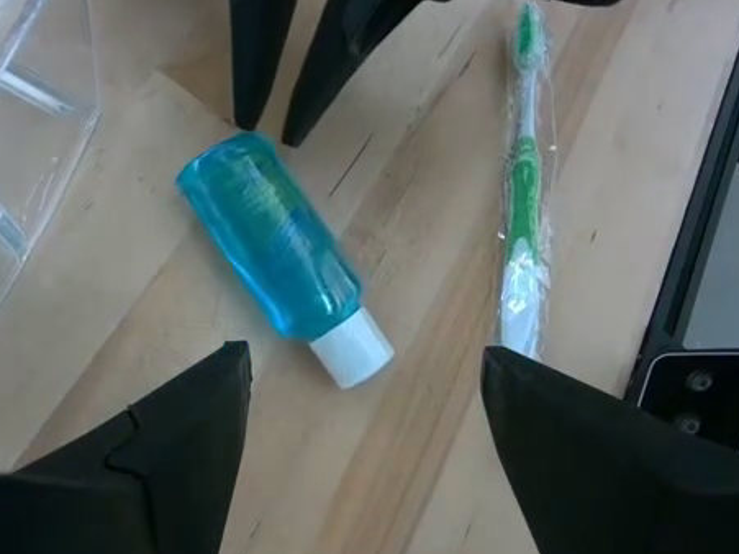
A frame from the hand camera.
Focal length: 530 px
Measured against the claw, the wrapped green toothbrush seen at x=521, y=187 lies right.
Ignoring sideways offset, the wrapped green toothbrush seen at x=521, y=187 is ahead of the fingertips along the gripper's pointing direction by 12.6 cm.
